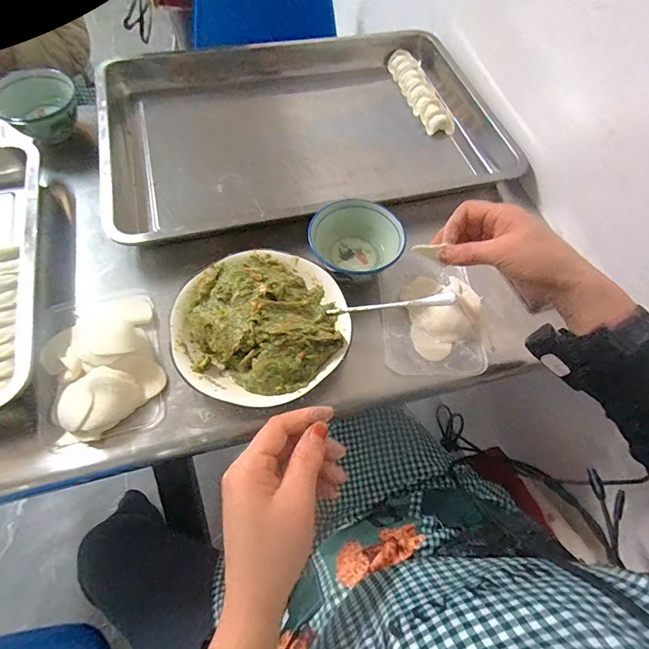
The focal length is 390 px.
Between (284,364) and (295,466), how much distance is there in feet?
0.442

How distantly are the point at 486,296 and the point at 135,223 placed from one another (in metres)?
0.476

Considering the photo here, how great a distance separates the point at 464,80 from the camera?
70.5 cm

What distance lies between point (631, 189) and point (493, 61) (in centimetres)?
35.6

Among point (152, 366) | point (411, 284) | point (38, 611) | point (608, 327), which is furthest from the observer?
point (38, 611)

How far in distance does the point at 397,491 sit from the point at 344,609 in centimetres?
23.5

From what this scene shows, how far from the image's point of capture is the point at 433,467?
1.831 feet

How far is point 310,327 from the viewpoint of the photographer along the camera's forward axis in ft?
1.351

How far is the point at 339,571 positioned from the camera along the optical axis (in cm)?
40.9

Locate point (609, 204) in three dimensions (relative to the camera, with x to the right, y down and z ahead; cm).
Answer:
(35.4, -14.9, 48.5)

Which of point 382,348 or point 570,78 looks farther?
point 570,78

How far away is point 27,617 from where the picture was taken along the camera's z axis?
91.7 centimetres

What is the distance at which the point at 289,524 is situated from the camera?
25.3cm

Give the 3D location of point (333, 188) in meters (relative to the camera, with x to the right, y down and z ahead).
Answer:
(0.015, -0.212, 0.611)

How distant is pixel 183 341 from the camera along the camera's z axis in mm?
427

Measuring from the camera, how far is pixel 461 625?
0.222 m

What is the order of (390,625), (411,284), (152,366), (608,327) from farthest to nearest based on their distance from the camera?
1. (411,284)
2. (152,366)
3. (608,327)
4. (390,625)

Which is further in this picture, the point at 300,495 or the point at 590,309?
the point at 590,309

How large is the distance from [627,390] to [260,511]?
0.348m

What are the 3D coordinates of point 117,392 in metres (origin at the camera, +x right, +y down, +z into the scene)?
(-0.208, 0.069, 0.394)

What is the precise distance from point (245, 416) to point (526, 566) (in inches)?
11.02

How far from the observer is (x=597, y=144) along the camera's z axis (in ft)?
1.639

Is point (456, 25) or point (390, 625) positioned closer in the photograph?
point (390, 625)
